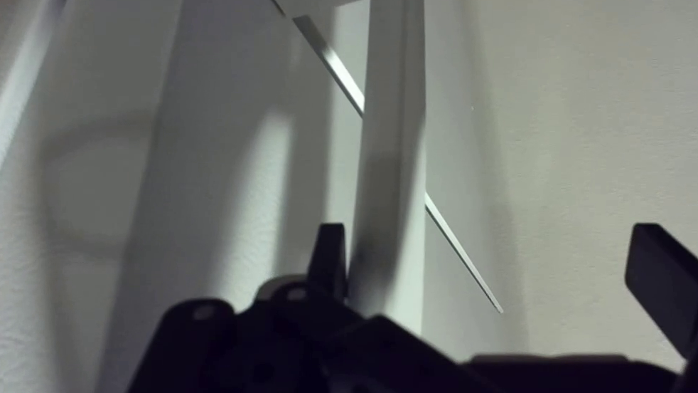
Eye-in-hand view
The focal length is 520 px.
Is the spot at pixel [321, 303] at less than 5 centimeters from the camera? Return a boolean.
false

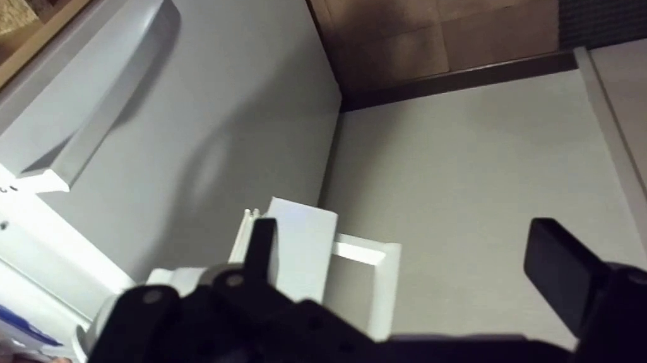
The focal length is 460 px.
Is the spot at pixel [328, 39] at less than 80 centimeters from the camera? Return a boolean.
false

